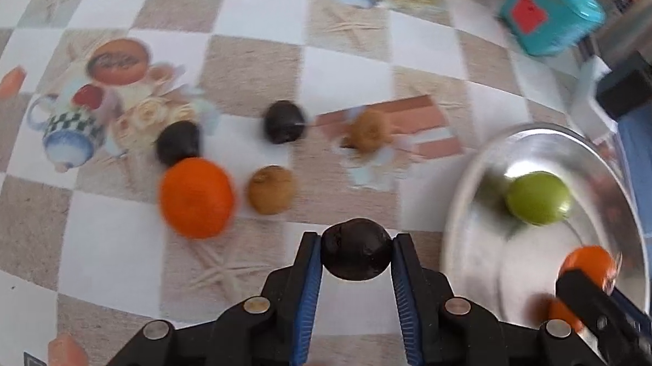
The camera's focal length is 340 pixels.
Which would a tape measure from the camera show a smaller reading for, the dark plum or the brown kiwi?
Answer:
the dark plum
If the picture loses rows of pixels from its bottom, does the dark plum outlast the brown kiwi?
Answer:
no
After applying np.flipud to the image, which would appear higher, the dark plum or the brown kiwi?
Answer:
the dark plum
